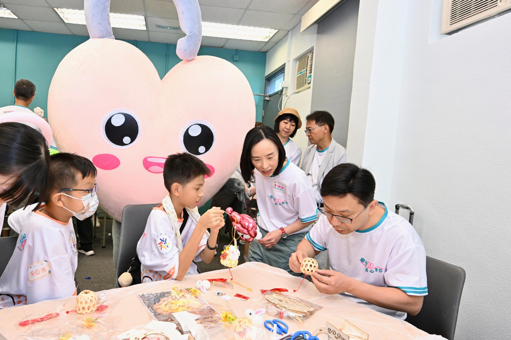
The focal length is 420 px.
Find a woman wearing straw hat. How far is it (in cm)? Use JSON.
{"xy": [288, 132], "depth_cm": 318.9}
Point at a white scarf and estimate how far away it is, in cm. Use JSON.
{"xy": [176, 222], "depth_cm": 160.7}
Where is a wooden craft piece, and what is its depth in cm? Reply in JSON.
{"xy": [289, 304], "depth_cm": 127.1}
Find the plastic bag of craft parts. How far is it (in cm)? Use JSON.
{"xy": [286, 306], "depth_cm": 125.2}
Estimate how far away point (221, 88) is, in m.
2.232
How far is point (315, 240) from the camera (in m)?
1.612
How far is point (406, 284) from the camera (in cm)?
132.1
